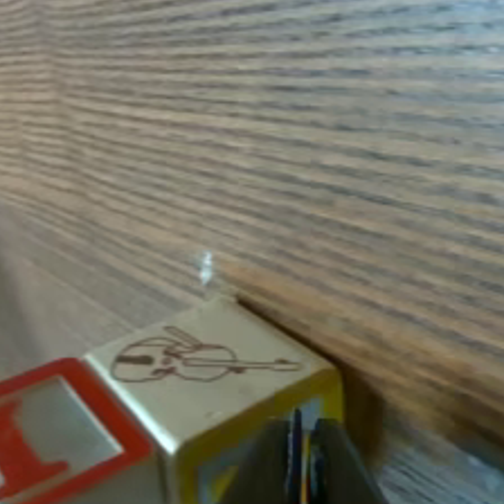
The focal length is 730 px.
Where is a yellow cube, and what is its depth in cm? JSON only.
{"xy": [208, 374], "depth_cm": 11.0}
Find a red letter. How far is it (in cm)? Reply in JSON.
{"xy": [23, 469], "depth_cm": 9.4}
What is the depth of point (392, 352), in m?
0.10
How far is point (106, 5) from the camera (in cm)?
14.6
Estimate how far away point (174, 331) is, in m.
0.12
